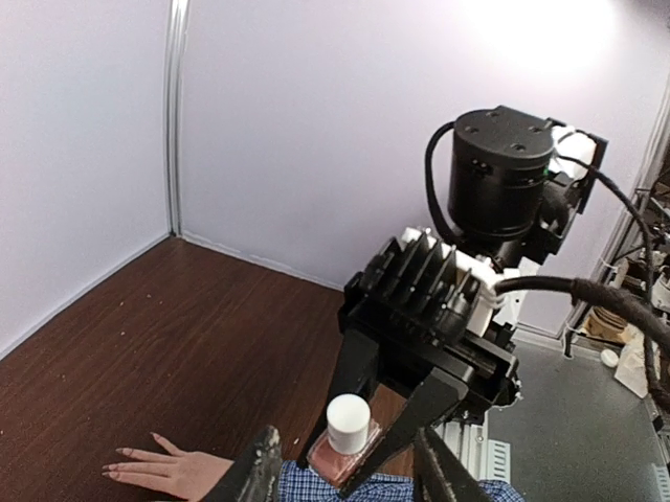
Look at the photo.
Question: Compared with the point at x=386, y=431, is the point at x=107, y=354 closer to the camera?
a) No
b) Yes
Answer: a

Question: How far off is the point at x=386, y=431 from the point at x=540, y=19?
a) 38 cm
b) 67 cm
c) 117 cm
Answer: b

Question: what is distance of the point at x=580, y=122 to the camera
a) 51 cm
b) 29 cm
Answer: a

